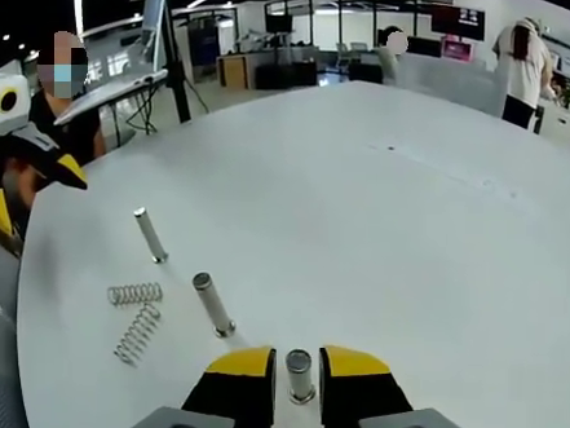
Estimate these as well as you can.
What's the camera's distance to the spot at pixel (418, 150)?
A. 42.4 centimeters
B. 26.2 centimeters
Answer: A
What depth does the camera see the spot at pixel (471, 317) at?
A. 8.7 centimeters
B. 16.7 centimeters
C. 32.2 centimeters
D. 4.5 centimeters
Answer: B
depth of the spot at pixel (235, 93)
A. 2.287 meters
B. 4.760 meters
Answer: B
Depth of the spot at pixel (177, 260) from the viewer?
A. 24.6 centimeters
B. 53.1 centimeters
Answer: A
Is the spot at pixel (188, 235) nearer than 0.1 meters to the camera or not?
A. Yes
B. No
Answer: B
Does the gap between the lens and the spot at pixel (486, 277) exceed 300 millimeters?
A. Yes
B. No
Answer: B
